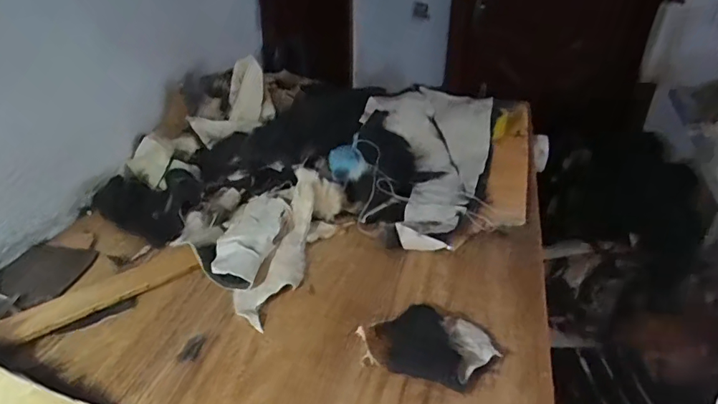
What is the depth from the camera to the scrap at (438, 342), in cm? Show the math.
Opposite edges: (358, 326), (493, 366)
Actual size parallel to the image plane ≈ 16.5 cm
Size in the image = √((493 − 358)² + (366 − 326)²) = 141 px
Focal length ≈ 490 px
Depth = focal length × actual size ÷ size in the image = 490 × 16.5 ÷ 141 = 57.3 cm
